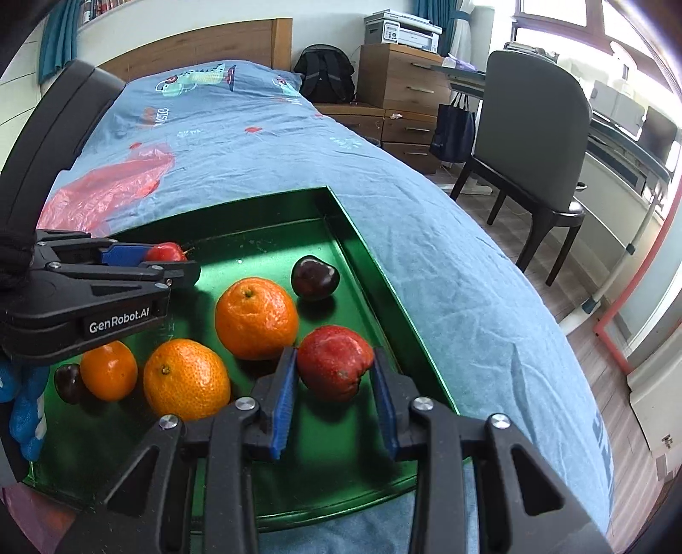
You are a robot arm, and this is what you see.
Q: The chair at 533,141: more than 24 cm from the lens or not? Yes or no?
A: Yes
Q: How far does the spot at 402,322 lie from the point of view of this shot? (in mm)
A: The camera is 131 mm from the spot at 402,322.
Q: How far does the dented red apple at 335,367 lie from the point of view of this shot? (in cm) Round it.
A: About 10 cm from the camera.
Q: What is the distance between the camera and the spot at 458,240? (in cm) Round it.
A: Estimated at 21 cm.
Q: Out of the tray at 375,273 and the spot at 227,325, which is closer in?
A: The spot at 227,325 is nearer the lens.
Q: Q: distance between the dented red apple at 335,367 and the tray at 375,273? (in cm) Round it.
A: I get 7 cm.
